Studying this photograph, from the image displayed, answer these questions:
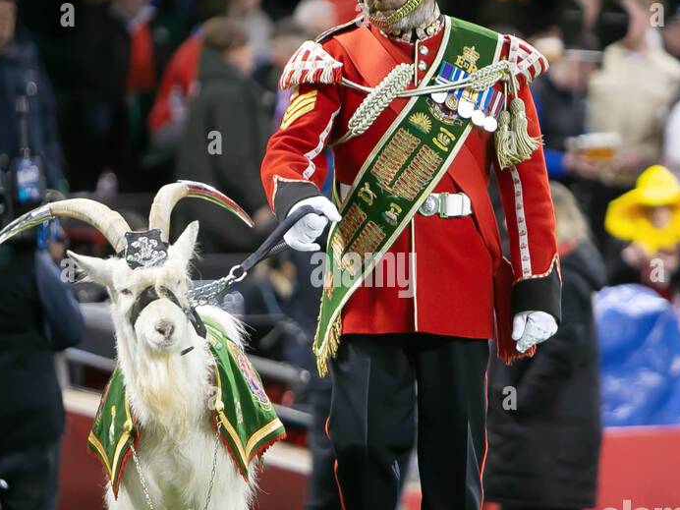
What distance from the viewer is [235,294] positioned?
873 cm

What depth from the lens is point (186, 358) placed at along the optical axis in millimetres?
7230

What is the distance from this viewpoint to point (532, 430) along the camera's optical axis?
1053 centimetres

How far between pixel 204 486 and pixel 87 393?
190 inches

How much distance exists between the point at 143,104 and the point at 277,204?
815 cm

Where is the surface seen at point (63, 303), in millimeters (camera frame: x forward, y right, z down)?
(9895, -1253, 218)

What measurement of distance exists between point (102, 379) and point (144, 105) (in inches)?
116

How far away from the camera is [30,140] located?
42.9 feet

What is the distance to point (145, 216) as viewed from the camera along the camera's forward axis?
1255 centimetres

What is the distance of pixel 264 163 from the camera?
730 cm

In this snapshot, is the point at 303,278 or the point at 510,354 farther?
the point at 303,278

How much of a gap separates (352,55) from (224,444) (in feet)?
4.58

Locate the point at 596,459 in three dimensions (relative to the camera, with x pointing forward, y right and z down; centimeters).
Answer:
(1060, 125, 100)

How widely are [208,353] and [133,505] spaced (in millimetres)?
582

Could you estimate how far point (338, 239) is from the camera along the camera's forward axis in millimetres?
7486

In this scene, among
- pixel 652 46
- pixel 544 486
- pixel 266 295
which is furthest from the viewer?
pixel 652 46

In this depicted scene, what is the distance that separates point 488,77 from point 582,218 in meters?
3.42

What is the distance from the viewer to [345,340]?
293 inches

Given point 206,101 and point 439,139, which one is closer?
point 439,139

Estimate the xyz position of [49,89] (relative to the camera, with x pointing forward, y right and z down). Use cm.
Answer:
(1403, -186, -106)

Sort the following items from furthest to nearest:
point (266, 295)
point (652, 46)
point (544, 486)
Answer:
1. point (652, 46)
2. point (266, 295)
3. point (544, 486)

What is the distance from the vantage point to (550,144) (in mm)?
13988

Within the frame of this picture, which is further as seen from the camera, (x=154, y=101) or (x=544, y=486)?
(x=154, y=101)
